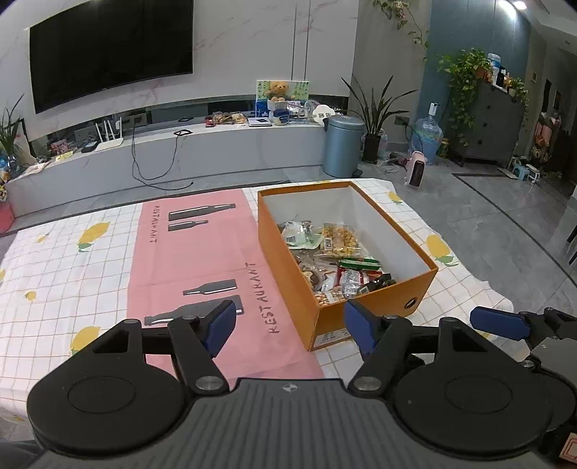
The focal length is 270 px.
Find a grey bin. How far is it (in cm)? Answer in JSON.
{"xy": [345, 131], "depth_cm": 154.1}
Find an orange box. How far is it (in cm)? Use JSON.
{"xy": [323, 202], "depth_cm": 56.1}
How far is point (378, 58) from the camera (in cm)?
169.0
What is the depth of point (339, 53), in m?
1.60
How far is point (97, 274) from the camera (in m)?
0.45
